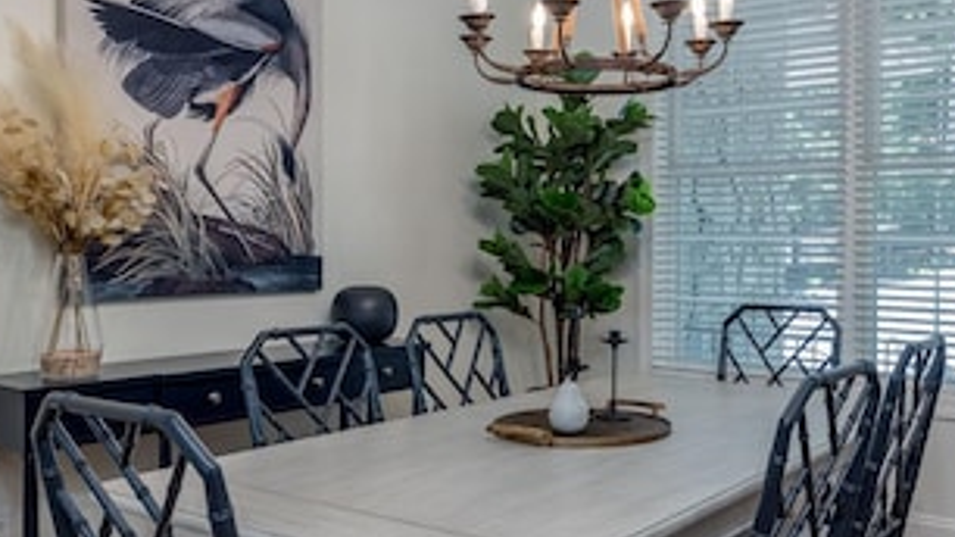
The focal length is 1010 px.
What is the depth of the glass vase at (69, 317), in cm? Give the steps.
Edge pixels: (72, 255), (71, 380)
True size: about 34.9 cm
Size in pixels = sqrt((72 - 71)^2 + (380 - 255)^2) = 125 px
Distance from the camera = focal length * true size / size in pixels = 1010 * 34.9 / 125 = 282.0 cm
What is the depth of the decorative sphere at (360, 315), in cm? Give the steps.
Edge pixels: (329, 315), (399, 315)
True size: about 25.3 cm
Size in pixels = 399 - 329 = 70 px
Distance from the camera = focal length * true size / size in pixels = 1010 * 25.3 / 70 = 365.0 cm
